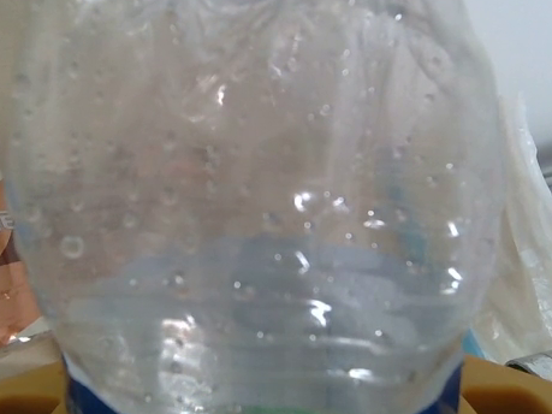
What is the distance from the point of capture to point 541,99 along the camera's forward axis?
30.40 inches

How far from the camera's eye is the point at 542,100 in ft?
2.543

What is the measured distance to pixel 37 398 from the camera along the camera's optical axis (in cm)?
6.7

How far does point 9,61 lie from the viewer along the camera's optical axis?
0.353 metres

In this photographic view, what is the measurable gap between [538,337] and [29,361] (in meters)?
0.338

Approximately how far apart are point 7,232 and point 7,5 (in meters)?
0.216

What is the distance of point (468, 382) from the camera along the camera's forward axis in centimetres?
7.1

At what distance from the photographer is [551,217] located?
0.973ft

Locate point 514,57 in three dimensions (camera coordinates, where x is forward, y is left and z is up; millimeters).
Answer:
(694, -350, 220)

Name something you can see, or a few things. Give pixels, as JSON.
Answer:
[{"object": "bottle", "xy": [259, 181]}]

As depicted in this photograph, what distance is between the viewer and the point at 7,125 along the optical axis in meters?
0.340

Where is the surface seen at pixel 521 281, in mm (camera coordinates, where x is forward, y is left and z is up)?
(305, -155, -47)

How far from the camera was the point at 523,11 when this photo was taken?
0.623 m
